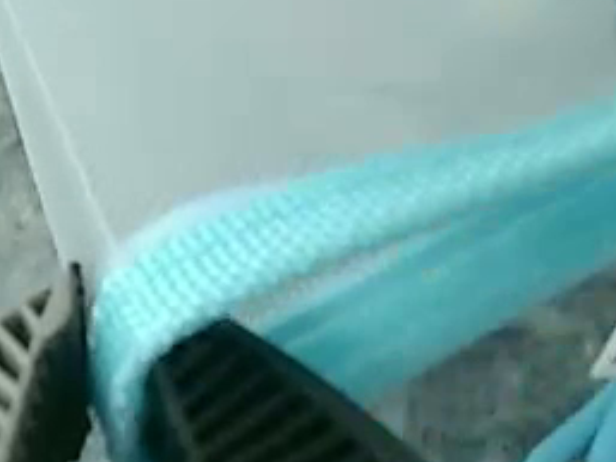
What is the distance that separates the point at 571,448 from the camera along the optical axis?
0.21 metres

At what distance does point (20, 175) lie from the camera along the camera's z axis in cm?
22.9

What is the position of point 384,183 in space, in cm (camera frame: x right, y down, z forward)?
(0.8, -0.5, 11.6)

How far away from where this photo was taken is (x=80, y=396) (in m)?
0.12

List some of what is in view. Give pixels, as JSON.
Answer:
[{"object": "cyan zip band", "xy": [401, 209]}]

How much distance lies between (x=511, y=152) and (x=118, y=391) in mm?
50

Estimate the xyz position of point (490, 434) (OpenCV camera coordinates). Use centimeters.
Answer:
(3.4, 3.8, 21.2)

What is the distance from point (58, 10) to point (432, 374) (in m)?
0.10

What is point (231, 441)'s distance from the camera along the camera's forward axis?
10.0 cm

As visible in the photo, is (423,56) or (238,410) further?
(423,56)

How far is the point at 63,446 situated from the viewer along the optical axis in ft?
0.37

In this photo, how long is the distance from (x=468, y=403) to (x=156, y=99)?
0.271 ft

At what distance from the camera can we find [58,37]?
20.5cm

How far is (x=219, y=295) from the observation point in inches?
4.34

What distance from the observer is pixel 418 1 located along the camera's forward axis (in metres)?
0.21
